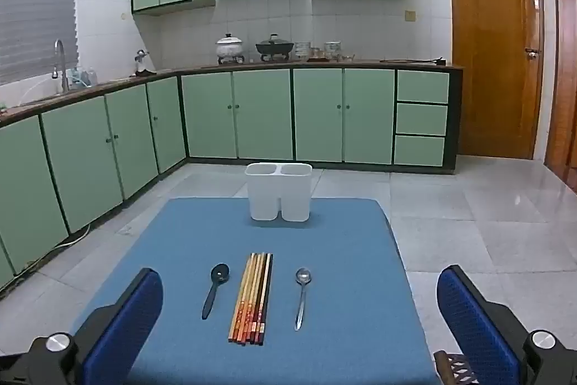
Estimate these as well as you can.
If the image were flipped vertically, which would be further left, the metal spoon at pixel (301, 295) or the black spoon at pixel (214, 289)?
Answer:
the black spoon
If motion from the black spoon at pixel (214, 289)'s position to the metal spoon at pixel (301, 295)'s position continued one more equal step, would it end up to the right or left of the metal spoon at pixel (301, 295)?
Answer:
right
